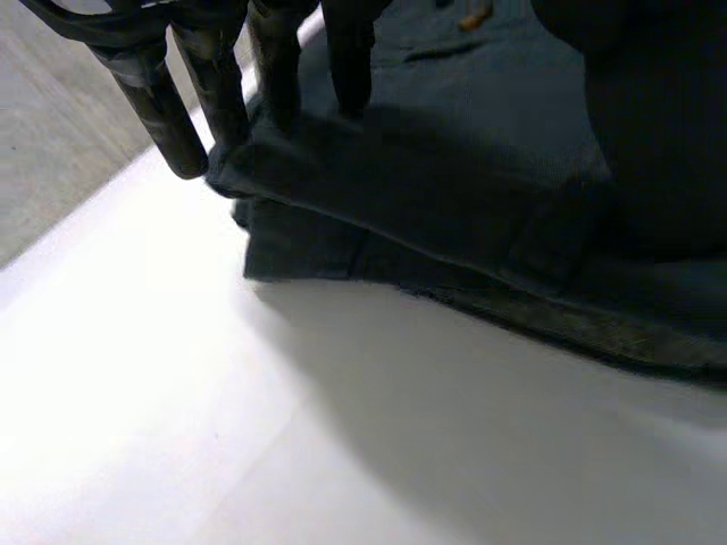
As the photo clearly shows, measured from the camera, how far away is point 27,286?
0.420 m

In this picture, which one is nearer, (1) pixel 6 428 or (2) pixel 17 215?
(1) pixel 6 428

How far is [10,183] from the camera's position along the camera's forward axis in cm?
51.6

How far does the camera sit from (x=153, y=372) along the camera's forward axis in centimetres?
22.3

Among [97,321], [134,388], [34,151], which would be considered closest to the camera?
[134,388]

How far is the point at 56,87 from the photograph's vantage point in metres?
0.517

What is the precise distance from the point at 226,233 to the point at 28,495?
165mm

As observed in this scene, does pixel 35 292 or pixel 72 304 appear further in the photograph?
pixel 35 292

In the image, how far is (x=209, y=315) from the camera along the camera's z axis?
0.234m

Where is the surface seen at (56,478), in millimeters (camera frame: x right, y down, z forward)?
(-141, 93, 203)

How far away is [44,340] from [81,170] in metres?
0.333

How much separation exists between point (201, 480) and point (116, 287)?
0.189m

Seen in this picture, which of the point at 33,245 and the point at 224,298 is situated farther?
the point at 33,245

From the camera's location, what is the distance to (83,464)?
0.661ft

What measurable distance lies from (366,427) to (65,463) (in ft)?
0.492

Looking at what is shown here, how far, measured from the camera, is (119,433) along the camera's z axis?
8.11 inches

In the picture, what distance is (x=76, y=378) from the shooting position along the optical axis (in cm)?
25.0

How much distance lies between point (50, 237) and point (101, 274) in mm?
249

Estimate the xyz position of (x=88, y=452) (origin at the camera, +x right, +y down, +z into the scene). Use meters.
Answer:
(-0.129, 0.082, 0.206)

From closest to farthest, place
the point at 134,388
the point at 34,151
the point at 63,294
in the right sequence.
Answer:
the point at 134,388 < the point at 63,294 < the point at 34,151

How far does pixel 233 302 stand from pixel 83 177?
454 millimetres

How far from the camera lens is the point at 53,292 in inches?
14.39

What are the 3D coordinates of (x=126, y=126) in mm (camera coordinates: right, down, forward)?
(-307, -194, 571)
